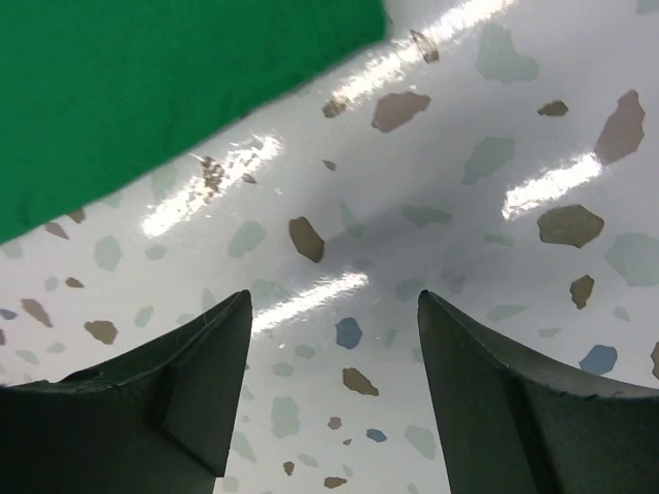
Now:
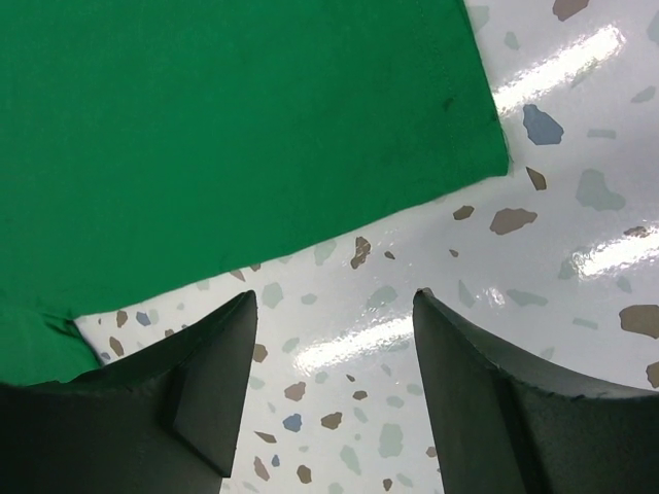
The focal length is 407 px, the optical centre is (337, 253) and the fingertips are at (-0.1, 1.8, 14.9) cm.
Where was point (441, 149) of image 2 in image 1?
[293, 11]
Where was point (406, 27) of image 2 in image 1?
out of view
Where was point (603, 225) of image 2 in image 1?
[513, 105]
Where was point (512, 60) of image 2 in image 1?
out of view
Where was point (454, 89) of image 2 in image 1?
out of view
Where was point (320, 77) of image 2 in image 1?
out of view
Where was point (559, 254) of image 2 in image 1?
[461, 151]
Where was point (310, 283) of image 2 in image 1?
[153, 231]
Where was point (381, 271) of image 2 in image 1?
[240, 201]
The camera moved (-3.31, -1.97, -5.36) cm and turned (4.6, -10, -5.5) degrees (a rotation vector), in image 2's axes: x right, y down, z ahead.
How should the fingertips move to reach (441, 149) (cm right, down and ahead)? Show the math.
Match in image 1: (293, 11)
Lens distortion: small
With the camera's turn undone = (293, 11) rotated by (-4.6, 10, 5.5) degrees = (385, 53)
Parallax in y = 53 - 149 = -96 px
Pixels from centre = 53 - 253 = -200 px
Depth = (focal length * move down - pixels from centre * move ahead) / parallax = (407 * (-1.97) - (-200) * (-5.36)) / (-96) = (-801.79 - 1072) / (-96) = -1873.79 / (-96) = 19.5 cm
Right of the camera = (x - centre x) * depth / focal length = (441 - 337) * 19.5 / 407 = 5.0 cm
Down from the camera = (y - centre y) * depth / focal length = (149 - 253) * 19.5 / 407 = -5.0 cm
Offset = (right, down, depth) - fingertips = (5.0, -5.0, 19.5) - (-0.1, 1.8, 14.9) = (5.1, -6.8, 4.6) cm
Between the fingers? no
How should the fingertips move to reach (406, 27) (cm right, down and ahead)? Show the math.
Match in image 1: out of view, so can't triangulate
Estimated depth: about 18.9 cm
Right of the camera = (x - centre x) * depth / focal length = (406 - 337) * 18.9 / 407 = 3.2 cm
Down from the camera = (y - centre y) * depth / focal length = (27 - 253) * 18.9 / 407 = -10.5 cm
Offset = (right, down, depth) - fingertips = (3.2, -10.5, 18.9) - (-0.1, 1.8, 14.9) = (3.3, -12.3, 4.0) cm
Between the fingers? no
